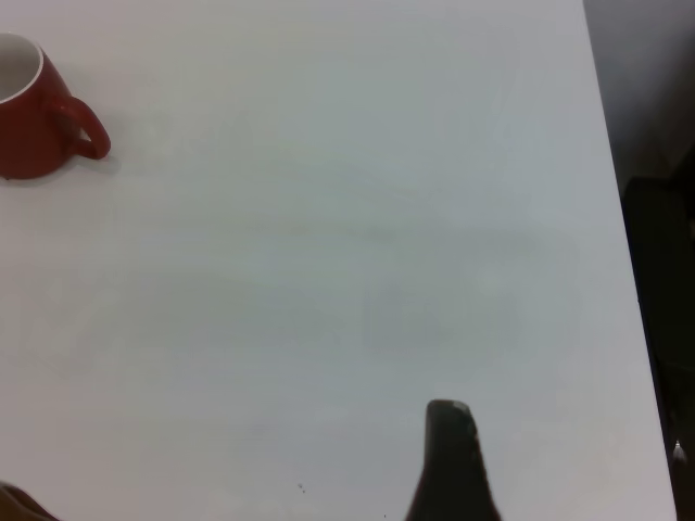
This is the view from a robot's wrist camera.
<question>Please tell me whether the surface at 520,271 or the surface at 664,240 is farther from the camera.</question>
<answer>the surface at 664,240</answer>
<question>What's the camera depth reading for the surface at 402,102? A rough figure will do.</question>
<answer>about 607 mm</answer>
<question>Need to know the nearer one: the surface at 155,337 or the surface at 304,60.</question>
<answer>the surface at 155,337</answer>
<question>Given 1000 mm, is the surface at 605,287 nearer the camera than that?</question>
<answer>yes</answer>
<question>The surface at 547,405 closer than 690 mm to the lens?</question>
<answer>yes</answer>
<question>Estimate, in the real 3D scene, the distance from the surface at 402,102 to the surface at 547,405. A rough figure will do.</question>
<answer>about 297 mm</answer>
